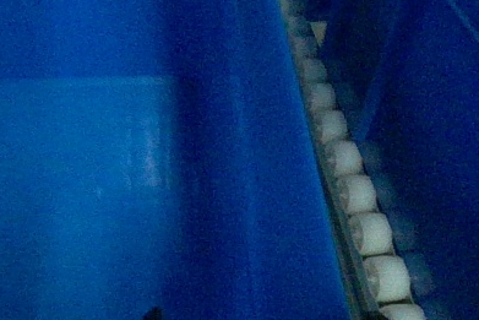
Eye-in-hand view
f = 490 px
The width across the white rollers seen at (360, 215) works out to 3 cm.
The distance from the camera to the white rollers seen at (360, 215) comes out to 34 cm.
